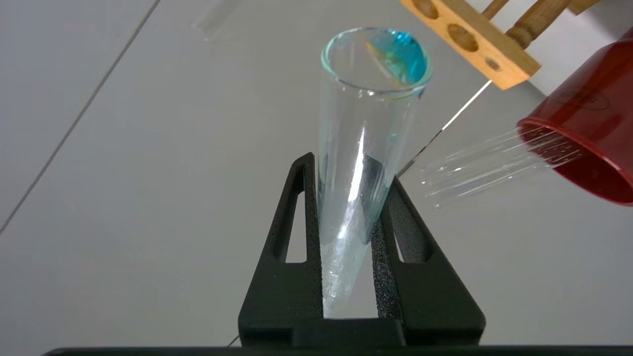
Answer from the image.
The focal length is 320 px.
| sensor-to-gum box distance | No gum box in view |
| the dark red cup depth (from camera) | 7 inches |
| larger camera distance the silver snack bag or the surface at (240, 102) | Can't see any silver snack bag |
